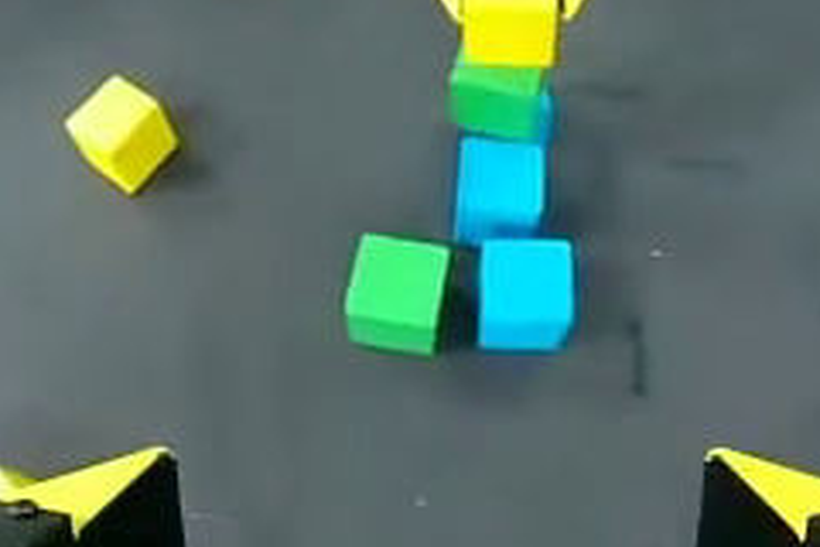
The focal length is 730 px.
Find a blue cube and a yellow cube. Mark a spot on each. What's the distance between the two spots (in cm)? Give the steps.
Blue cube: pixel (524, 268), depth ≈ 24.1 cm
Yellow cube: pixel (121, 131), depth ≈ 25.8 cm
Offset in the image plane ≈ 16.1 cm
Depth offset = 25.8 - 24.1 = 1.7 cm
Total distance = √(offset in the image plane² + depth offset²) = √(16.1² + 1.7²) = 16.2 cm
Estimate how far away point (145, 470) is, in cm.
8.9
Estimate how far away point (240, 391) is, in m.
0.243
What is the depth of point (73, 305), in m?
0.253
